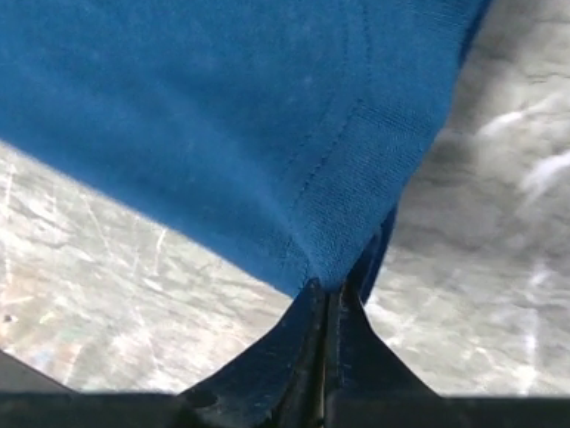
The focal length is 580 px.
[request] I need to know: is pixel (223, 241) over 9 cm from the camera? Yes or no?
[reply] Yes
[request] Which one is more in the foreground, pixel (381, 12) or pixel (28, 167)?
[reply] Pixel (381, 12)
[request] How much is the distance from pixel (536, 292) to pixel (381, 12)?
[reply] 8.5 cm
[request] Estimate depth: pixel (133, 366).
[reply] 33.5 cm
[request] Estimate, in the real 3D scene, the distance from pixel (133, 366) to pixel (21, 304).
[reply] 7.9 cm
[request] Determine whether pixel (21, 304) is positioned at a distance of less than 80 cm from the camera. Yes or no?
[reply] Yes
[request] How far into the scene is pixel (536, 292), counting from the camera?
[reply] 14.9 cm
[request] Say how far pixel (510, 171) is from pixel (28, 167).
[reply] 18.9 cm
